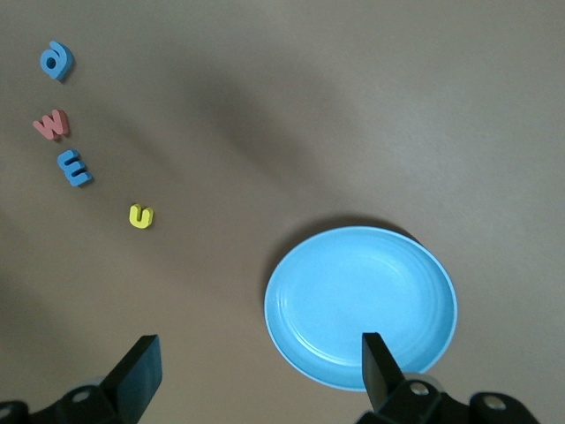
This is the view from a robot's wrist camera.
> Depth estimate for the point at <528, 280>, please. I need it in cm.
34.5
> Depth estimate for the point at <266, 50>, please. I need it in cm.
31.7
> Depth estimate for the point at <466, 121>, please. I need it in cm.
31.1
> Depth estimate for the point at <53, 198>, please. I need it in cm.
39.5
